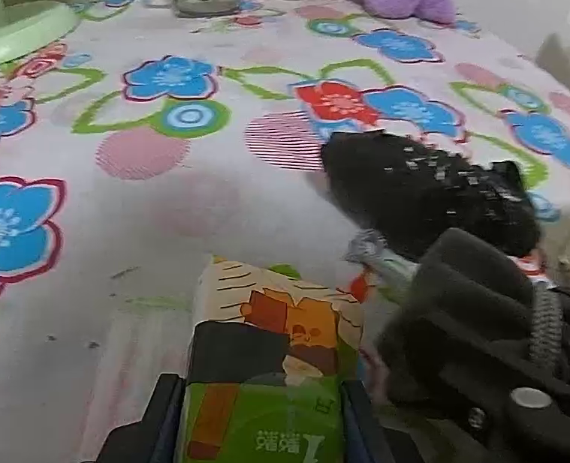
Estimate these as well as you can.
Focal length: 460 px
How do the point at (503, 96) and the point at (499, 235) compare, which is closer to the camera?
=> The point at (499, 235).
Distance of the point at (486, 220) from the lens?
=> Approximately 17.1 centimetres.
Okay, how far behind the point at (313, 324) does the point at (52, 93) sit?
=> Approximately 18.0 centimetres.
